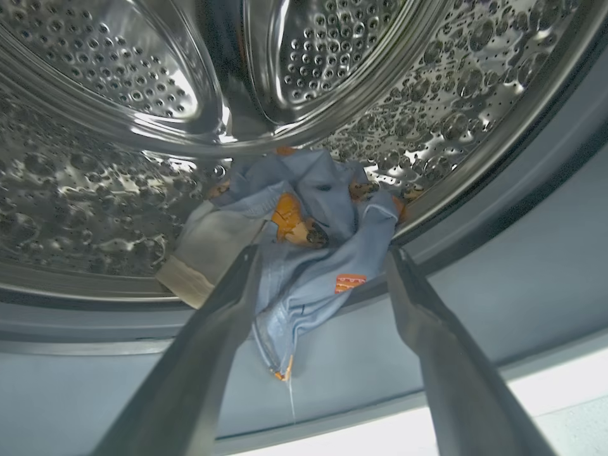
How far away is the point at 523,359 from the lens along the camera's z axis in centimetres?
10.9

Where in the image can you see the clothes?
(311, 278)

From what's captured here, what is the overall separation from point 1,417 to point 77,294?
0.067 meters

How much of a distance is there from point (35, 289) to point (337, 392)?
180mm

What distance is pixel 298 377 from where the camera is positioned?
0.176m

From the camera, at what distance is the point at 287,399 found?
171 mm

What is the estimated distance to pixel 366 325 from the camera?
6.82 inches

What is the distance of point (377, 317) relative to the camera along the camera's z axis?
172 mm

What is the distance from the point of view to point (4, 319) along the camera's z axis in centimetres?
17.1

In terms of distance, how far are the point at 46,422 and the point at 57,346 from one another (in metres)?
0.037

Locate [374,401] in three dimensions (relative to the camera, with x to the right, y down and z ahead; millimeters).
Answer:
(36, 88, 155)

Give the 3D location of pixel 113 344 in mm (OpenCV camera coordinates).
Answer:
(-110, 67, 190)

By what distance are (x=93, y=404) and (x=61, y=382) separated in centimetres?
2.0

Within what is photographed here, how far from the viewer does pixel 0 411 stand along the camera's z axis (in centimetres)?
15.3

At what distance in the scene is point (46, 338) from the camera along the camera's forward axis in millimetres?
177
